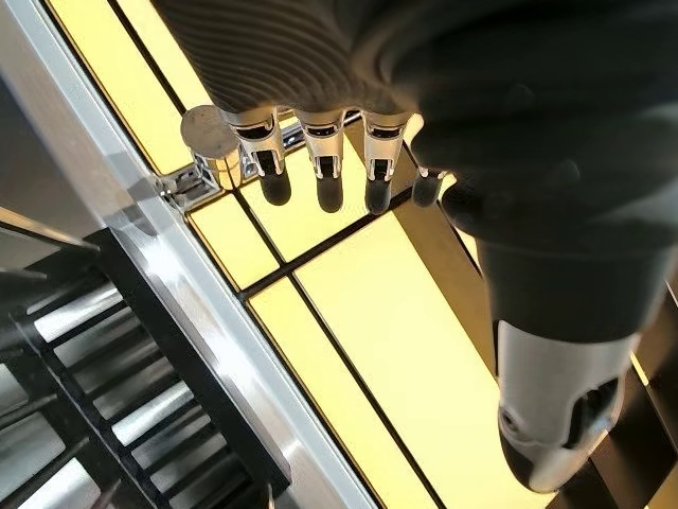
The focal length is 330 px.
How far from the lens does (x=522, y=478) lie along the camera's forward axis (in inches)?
3.25

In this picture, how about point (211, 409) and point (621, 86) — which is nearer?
point (621, 86)

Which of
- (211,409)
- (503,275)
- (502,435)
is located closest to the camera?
(503,275)

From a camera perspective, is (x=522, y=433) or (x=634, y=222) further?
(x=522, y=433)

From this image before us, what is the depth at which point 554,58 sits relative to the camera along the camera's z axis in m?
0.041

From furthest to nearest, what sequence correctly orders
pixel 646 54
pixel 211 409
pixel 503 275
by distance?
pixel 211 409 → pixel 503 275 → pixel 646 54

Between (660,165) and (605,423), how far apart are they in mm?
50

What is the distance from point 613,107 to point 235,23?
0.064m

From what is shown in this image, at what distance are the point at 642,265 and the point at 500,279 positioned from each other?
0.062 ft

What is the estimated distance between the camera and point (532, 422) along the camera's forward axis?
72 mm

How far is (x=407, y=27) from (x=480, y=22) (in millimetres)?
11

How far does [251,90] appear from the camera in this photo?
0.083 meters

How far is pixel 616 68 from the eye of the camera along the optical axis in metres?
0.039

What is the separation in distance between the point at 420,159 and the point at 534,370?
4.6 centimetres

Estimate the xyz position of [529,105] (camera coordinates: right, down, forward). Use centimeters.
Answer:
(2.4, -2.2, 4.5)

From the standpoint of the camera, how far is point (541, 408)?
6.8 centimetres

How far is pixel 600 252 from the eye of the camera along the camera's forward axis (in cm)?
4.9

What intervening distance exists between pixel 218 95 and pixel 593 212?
0.290 feet

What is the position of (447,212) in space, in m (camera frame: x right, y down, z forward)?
(0.019, -0.011, 0.063)

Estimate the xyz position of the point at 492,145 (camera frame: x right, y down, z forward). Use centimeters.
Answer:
(2.2, -1.9, 5.0)

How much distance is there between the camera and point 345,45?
2.33 inches

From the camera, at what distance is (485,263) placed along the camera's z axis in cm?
6.1
